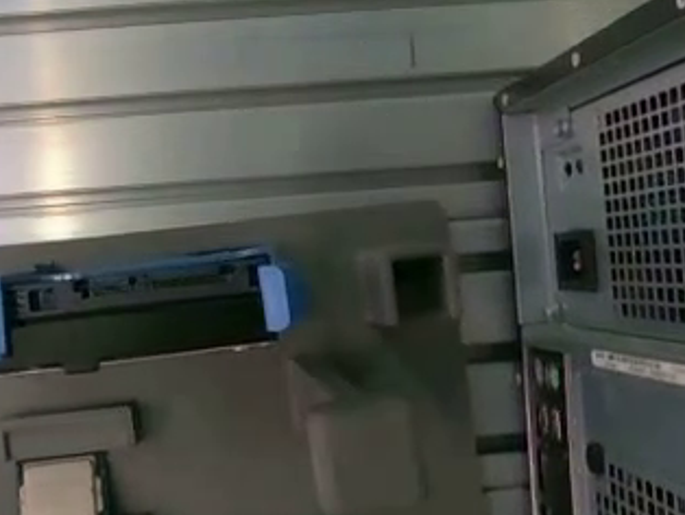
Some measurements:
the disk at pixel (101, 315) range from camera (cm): 22
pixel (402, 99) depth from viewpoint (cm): 39
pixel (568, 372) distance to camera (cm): 34
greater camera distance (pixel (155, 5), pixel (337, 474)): pixel (155, 5)
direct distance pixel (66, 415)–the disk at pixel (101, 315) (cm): 15
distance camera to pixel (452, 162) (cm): 39
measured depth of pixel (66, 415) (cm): 35
